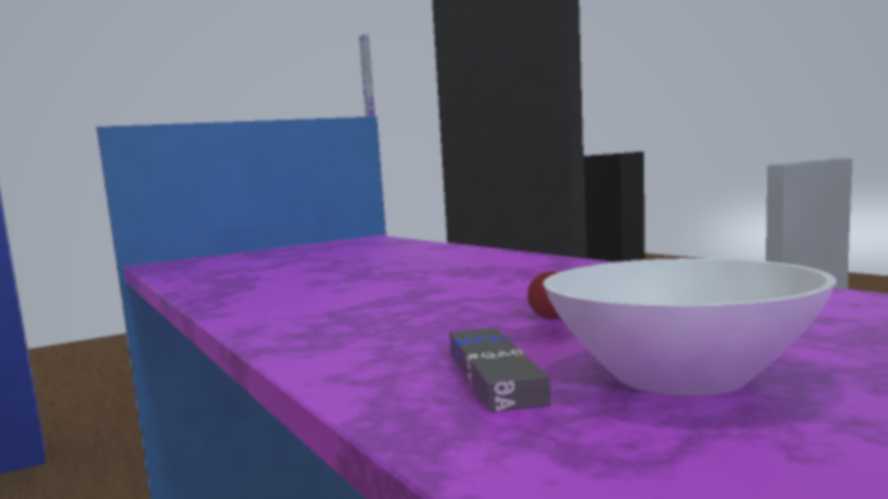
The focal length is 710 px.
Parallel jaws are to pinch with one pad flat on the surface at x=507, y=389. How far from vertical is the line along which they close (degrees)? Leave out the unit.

89

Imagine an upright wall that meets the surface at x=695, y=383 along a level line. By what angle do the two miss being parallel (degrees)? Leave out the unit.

42

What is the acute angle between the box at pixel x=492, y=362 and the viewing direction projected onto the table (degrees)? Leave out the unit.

9

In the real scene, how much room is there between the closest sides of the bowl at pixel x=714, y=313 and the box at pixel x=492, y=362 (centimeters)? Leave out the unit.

3.0

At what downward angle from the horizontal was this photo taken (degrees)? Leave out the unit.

7

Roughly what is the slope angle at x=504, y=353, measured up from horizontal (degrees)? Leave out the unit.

0

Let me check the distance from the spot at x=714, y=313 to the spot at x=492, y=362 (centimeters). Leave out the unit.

13.6

